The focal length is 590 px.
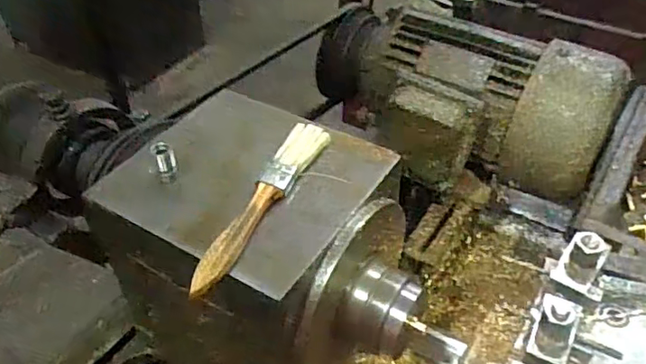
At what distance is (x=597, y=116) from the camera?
590 millimetres

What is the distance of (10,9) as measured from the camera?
7.606ft

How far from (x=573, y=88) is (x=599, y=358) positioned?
289 mm

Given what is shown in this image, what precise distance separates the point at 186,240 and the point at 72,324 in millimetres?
1543

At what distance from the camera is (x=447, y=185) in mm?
661

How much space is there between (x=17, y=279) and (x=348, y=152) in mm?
1481

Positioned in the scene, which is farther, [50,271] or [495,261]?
[50,271]

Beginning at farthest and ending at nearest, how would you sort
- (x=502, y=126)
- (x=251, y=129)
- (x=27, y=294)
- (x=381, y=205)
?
1. (x=27, y=294)
2. (x=502, y=126)
3. (x=251, y=129)
4. (x=381, y=205)

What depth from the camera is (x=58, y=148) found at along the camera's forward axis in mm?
509

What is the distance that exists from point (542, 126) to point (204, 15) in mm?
2119

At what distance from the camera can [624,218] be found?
737mm

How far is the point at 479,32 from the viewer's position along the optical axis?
26.31 inches

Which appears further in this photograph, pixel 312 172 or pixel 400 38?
pixel 400 38

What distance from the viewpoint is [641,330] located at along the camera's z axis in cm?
43.3

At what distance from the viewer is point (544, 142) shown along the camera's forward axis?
608 mm

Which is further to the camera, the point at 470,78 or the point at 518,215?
the point at 518,215

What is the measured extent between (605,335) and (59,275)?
154.4cm

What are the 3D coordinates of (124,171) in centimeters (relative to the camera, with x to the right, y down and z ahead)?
(-14.1, -0.8, 41.7)

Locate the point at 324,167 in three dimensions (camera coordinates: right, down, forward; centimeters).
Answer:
(0.1, -1.0, 42.5)

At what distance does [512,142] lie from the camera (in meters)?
0.630

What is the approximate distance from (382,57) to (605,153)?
0.928 feet

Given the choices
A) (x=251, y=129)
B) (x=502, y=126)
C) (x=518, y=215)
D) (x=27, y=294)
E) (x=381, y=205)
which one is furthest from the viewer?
(x=27, y=294)

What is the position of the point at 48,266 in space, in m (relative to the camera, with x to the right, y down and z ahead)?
(-0.755, 0.233, 1.608)
